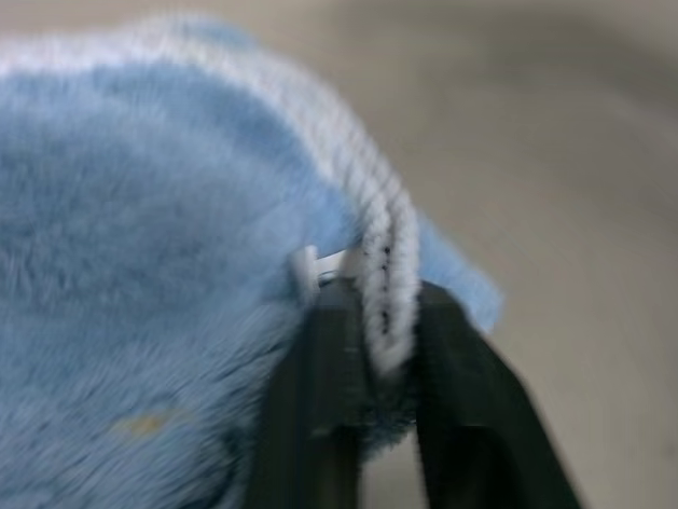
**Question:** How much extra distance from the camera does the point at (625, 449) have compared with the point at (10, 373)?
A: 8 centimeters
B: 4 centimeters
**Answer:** B

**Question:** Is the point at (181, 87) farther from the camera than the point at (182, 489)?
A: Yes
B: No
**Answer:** A

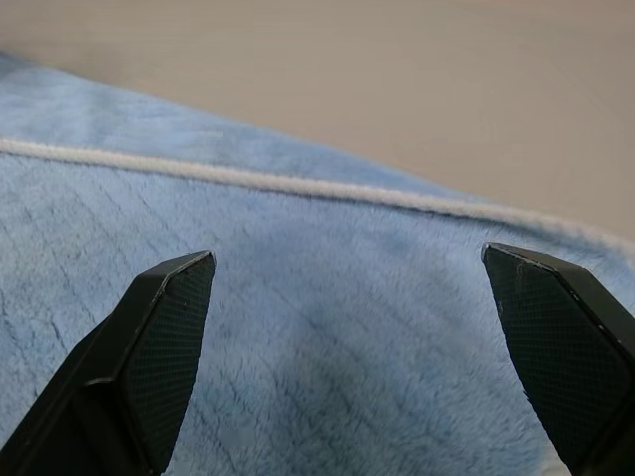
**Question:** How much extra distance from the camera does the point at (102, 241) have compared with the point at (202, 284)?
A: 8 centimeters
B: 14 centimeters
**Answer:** A

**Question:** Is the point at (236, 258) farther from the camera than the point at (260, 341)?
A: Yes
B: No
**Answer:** A

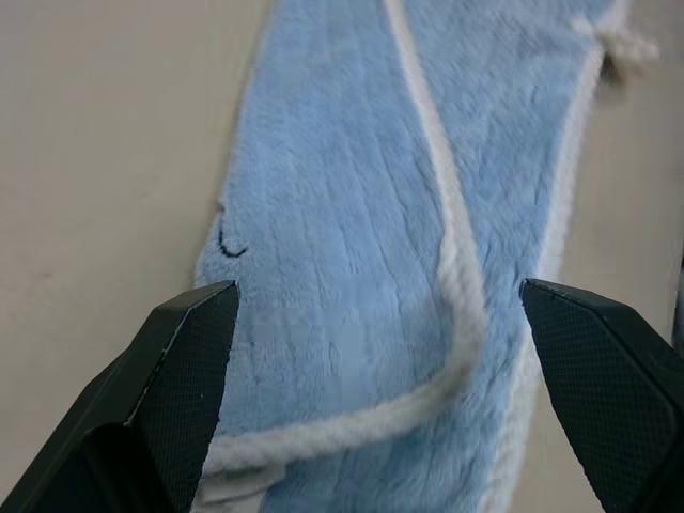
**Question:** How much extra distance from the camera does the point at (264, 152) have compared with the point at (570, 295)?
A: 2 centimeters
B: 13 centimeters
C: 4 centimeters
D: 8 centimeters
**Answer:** D

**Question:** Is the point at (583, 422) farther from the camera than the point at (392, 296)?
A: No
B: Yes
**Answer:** A

